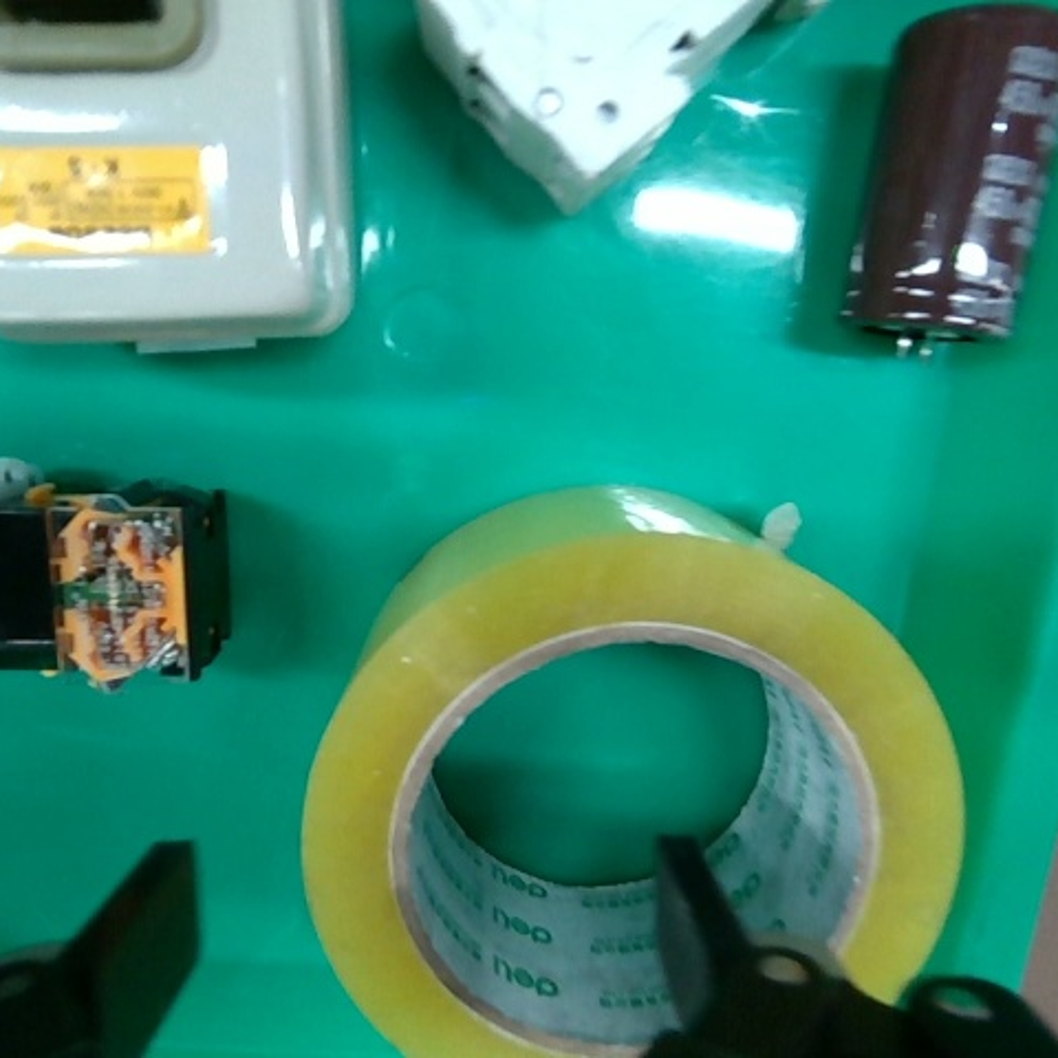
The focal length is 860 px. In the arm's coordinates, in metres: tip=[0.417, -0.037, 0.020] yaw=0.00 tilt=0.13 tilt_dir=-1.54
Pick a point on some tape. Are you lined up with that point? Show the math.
Tape: pixel (468, 957)
Where the gripper would land: (429, 861)
Gap right in the image: about 0.007 m
Gap up in the image: about -0.013 m
Image right, in the arm's axes = (cos(yaw), sin(yaw)) = (cos(0.00), sin(0.00)) = (1.000, 0.000)
Image up, in the arm's axes = (-sin(yaw), cos(yaw)) = (0.000, 1.000)
Move = gap right * image right + gap up * image up = 0.007 * (1.000, 0.000) + (-0.013) * (0.000, 1.000) = (0.007, -0.013) m
Goal = tip + move = (0.417, -0.037) + (0.007, -0.013) = (0.424, -0.050) m
Distance to move = sqrt(0.007^2 + (-0.013)^2) = 0.015 m
Lined up (within 0.02 m)? 0.015 < 0.02, so yes
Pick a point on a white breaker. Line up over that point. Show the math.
White breaker: pixel (126, 166)
Where the gripper would land: (429, 861)
Gap right in the image: about -0.036 m
Gap up in the image: about 0.122 m
Image right, in the arm's axes = (cos(yaw), sin(yaw)) = (cos(0.00), sin(0.00)) = (1.000, 0.000)
Image up, in the arm's axes = (-sin(yaw), cos(yaw)) = (0.000, 1.000)
Move = gap right * image right + gap up * image up = -0.036 * (1.000, 0.000) + 0.122 * (0.000, 1.000) = (-0.036, 0.122) m
Goal = tip + move = (0.417, -0.037) + (-0.036, 0.122) = (0.381, 0.085) m
Distance to move = sqrt((-0.036)^2 + 0.122^2) = 0.127 m
Lined up before moving (within 0.02 m)? 0.127 >= 0.02, so no
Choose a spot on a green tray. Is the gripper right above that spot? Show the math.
Green tray: pixel (527, 351)
Where the gripper would land: (429, 861)
Gap right in the image: about 0.021 m
Gap up in the image: about 0.096 m
Image right, in the arm's axes = (cos(yaw), sin(yaw)) = (cos(0.00), sin(0.00)) = (1.000, 0.000)
Image up, in the arm's axes = (-sin(yaw), cos(yaw)) = (0.000, 1.000)
Move = gap right * image right + gap up * image up = 0.021 * (1.000, 0.000) + 0.096 * (0.000, 1.000) = (0.021, 0.096) m
Goal = tip + move = (0.417, -0.037) + (0.021, 0.096) = (0.438, 0.059) m
Distance to move = sqrt(0.021^2 + 0.096^2) = 0.098 m
Lined up (within 0.02 m)? 0.098 >= 0.02, so no
